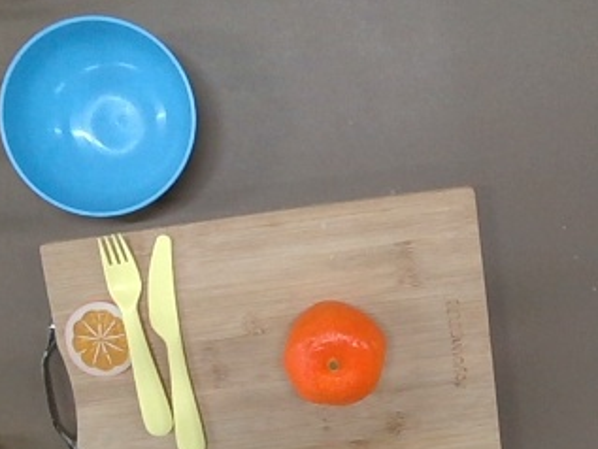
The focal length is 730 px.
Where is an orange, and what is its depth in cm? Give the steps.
Pixel: (334, 344)
Endpoints: (325, 403), (344, 305)
Size in pixels = sqrt((344 - 325)^2 + (403 - 305)^2) = 100 px
True size: about 7.0 cm
Depth = focal length * true size / size in pixels = 730 * 7.0 / 100 = 51.1 cm
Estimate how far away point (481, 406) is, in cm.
56.5
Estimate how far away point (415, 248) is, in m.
0.548
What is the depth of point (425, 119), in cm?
54.9
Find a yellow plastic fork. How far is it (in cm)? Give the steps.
Pixel: (123, 283)
Endpoints: (112, 236), (162, 435)
Size in pixels = sqrt((162 - 112)^2 + (435 - 236)^2) = 205 px
True size: about 15.7 cm
Depth = focal length * true size / size in pixels = 730 * 15.7 / 205 = 55.9 cm
